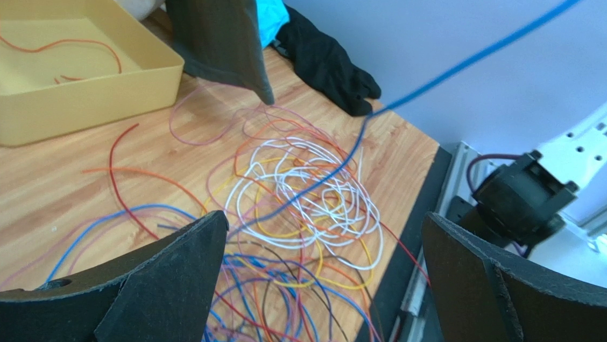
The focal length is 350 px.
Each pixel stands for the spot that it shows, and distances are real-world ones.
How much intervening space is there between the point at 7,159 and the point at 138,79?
0.426 feet

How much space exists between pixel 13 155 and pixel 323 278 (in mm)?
293

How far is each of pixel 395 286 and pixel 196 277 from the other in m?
0.30

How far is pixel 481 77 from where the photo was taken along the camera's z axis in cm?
61.8

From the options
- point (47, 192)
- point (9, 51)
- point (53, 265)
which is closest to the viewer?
point (53, 265)

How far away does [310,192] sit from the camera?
1.378 ft

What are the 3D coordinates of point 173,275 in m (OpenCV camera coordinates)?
(-0.036, 0.029, 0.099)

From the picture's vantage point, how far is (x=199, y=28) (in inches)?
16.90

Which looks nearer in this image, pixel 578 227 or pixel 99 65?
pixel 99 65

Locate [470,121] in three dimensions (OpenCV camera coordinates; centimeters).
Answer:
(32.4, -9.5, 66.0)

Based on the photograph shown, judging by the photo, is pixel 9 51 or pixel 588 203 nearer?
pixel 9 51

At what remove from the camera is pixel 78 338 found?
63mm

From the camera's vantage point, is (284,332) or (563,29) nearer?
(284,332)

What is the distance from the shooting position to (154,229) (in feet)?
1.02

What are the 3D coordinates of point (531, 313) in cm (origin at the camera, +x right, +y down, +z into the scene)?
(4.6, 2.9, 6.7)

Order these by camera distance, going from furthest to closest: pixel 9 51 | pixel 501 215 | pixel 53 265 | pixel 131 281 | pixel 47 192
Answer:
1. pixel 9 51
2. pixel 501 215
3. pixel 47 192
4. pixel 53 265
5. pixel 131 281

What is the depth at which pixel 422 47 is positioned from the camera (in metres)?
0.64

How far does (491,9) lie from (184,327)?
0.66 meters

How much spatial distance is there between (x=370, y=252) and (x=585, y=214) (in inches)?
20.70

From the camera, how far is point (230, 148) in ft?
1.38

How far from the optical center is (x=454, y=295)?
0.11 metres

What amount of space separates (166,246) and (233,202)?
0.869 feet

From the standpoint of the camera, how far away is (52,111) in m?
0.32
